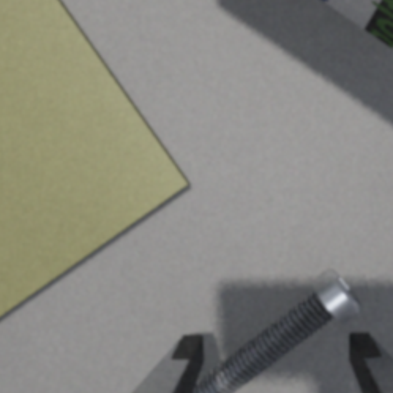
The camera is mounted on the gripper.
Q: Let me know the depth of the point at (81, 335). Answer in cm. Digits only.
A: 13.7
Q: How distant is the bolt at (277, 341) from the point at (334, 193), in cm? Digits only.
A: 4.7
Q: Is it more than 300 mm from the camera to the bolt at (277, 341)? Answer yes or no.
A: no
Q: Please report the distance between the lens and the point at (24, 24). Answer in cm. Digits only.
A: 12.6
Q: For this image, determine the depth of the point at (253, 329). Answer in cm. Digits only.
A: 12.3
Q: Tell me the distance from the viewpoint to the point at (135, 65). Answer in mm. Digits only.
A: 123
